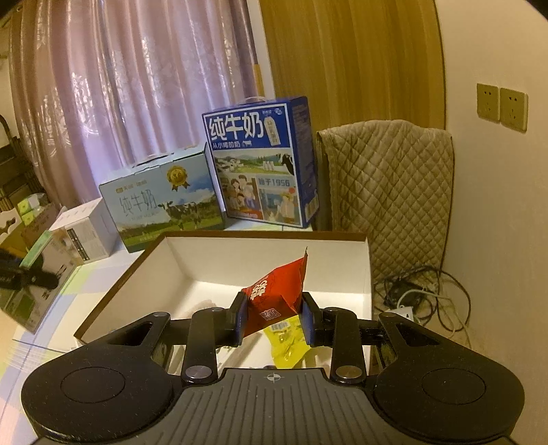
Relative to the camera, the tray at (113, 291) sits at a depth of 31.5 centimeters.
Measured from the camera, the yellow sachet at (286, 341) is 32.0 centimeters away.
The distance of the tray at (113, 291) from the yellow sachet at (286, 341) is about 25.7 centimeters.
Ranking pixel (204, 330) and pixel (207, 25) by depth, the farther comes out as pixel (207, 25).
Measured from the camera, the farther of pixel (185, 61) and pixel (342, 89) is pixel (185, 61).
The camera is separated from pixel (189, 297) by 44.7 centimeters.
The camera sees pixel (421, 229) at a depth of 69.1 centimeters.
